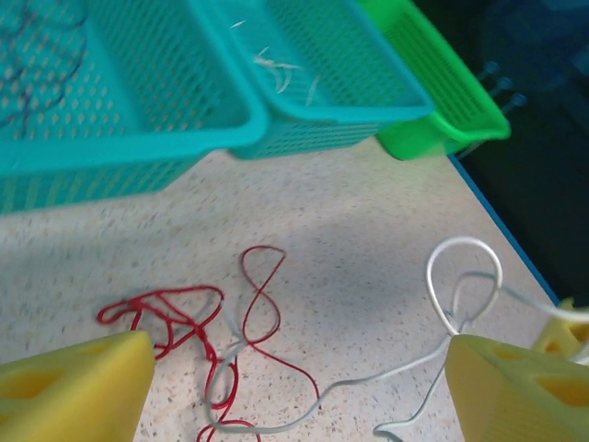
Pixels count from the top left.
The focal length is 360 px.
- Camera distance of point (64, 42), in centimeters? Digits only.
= 30.9
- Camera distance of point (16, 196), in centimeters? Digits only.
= 19.4
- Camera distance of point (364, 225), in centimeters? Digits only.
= 40.7
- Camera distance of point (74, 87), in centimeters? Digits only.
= 29.1
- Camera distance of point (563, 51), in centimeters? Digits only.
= 53.7
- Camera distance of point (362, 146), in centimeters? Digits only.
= 49.3
